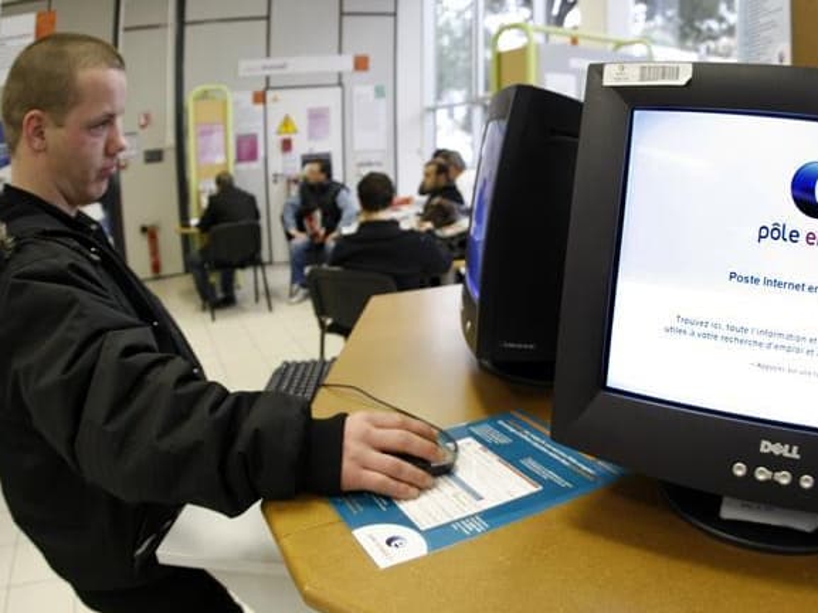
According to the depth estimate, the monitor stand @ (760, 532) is 86.2 centimetres from the camera.
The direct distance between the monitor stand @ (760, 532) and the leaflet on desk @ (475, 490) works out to 32.0 centimetres.
